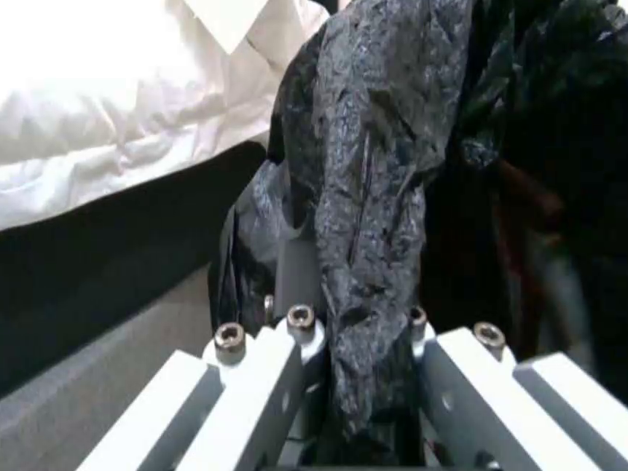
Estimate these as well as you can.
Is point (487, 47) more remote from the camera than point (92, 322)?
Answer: No.
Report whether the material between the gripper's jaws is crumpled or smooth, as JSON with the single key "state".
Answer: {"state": "crumpled"}
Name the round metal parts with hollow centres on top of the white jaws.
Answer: bolts
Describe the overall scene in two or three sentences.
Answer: A gripper with white and grey jaws fitted with metal bolts is around a bunched length of shiny black plastic. White quilted-looking fabric lies at the upper left, above a black band and a grey surface. The right side is mostly dark, with blurry reddish and pale shapes in it.
